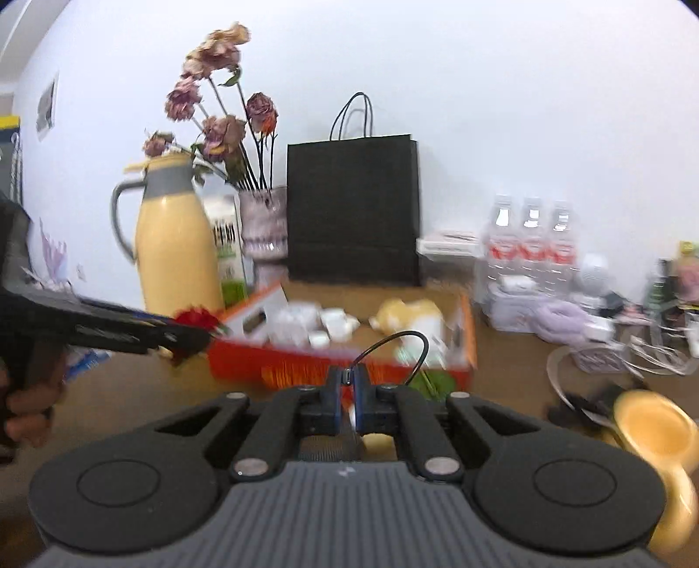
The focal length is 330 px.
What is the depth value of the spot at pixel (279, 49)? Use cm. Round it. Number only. 59
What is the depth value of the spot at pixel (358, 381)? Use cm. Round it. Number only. 11
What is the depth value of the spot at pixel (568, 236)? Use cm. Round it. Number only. 50
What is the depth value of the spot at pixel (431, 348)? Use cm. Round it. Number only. 40
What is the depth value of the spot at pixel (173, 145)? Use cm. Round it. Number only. 61
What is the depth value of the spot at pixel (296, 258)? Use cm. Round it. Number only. 63
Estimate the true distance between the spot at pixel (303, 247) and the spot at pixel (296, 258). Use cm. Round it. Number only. 3
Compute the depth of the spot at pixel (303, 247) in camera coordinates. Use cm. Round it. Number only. 62
